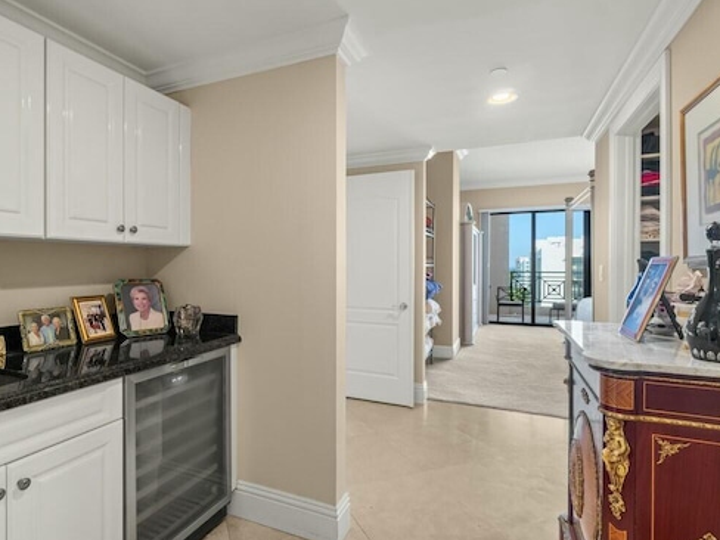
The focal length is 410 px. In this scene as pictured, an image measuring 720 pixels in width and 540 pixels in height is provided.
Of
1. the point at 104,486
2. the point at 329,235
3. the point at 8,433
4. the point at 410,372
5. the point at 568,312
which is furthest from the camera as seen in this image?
the point at 568,312

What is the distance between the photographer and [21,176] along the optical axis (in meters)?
1.46

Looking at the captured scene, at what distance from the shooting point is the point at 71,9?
5.65 ft

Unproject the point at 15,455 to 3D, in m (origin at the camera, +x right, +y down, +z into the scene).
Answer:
(-1.04, 0.56, 1.14)

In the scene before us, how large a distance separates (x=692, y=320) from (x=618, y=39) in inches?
65.0

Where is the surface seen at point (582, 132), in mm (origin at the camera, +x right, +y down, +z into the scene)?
(1846, -1164, 3758)

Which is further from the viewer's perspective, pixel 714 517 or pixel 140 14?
pixel 140 14

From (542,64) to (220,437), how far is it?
2695 millimetres

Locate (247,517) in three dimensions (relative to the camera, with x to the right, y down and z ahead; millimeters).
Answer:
(-597, 1290, 2094)

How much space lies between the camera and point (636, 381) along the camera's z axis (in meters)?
1.19

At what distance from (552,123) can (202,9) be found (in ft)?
9.30

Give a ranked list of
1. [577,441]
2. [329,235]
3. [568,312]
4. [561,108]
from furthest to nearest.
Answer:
[568,312], [561,108], [329,235], [577,441]

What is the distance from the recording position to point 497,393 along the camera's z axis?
4384 mm

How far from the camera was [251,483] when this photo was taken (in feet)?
6.90

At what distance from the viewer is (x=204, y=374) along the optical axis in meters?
1.93

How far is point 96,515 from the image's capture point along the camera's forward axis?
1.38 m

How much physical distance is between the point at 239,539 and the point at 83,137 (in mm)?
1996

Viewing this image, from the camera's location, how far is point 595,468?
4.57ft

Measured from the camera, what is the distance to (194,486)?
185 cm

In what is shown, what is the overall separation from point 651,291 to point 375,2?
1.57 meters

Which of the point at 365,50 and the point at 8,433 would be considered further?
the point at 365,50

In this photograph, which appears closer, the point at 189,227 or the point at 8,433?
the point at 8,433

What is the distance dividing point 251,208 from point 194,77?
2.75ft
